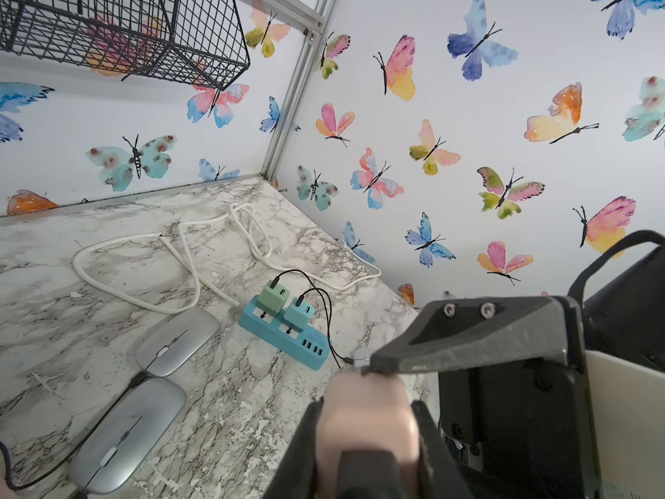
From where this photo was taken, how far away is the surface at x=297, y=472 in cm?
7 centimeters.

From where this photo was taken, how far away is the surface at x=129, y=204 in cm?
56 centimeters.

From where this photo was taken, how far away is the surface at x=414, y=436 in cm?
7 centimeters.

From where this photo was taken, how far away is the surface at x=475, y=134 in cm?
62 centimeters.

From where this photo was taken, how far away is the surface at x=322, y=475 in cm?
7 centimeters.

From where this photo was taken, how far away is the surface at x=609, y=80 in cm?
48 centimeters.

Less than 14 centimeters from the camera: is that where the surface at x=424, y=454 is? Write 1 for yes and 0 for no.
1

